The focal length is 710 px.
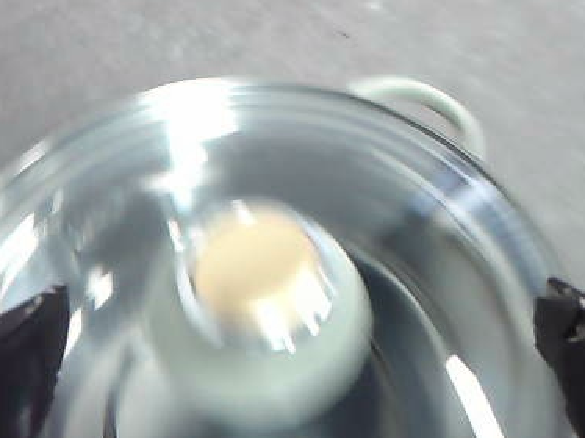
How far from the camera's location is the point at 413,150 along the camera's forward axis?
30.8 centimetres

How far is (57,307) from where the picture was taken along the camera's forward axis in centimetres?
12.6

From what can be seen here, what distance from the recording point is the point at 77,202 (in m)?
0.293

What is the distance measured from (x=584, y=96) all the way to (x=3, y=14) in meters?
0.421

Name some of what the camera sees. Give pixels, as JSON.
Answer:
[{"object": "lid", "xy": [421, 254]}]

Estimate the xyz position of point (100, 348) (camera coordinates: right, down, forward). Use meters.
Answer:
(-0.080, 0.054, 0.307)

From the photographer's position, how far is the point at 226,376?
22.4cm

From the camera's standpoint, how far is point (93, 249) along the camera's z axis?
303 mm

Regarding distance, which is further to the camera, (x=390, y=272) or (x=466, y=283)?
(x=390, y=272)

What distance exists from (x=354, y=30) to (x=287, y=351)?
1.139 feet

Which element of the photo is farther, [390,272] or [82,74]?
[82,74]

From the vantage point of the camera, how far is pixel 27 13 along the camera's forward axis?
515 mm

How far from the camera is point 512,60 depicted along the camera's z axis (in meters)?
0.508

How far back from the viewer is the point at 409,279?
34.1 centimetres

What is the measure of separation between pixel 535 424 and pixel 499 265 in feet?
0.207

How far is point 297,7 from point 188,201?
0.888 ft

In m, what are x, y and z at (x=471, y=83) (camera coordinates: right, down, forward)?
(0.127, -0.096, 0.497)

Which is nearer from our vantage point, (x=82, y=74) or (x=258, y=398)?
(x=258, y=398)
